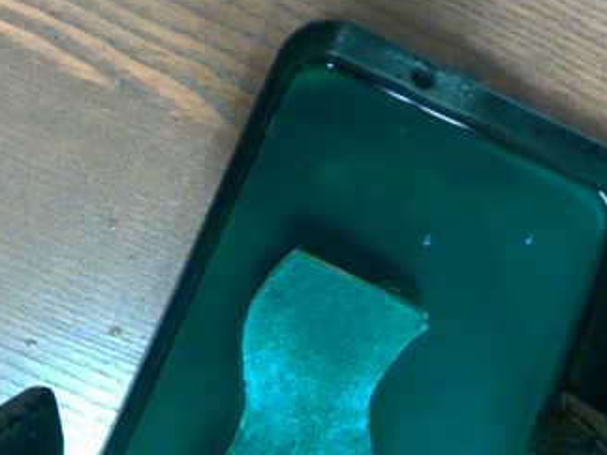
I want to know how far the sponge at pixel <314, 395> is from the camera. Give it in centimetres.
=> about 25.0 centimeters
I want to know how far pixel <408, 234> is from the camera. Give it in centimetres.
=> about 28.6 centimeters
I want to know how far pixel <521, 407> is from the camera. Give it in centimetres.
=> about 28.9 centimeters
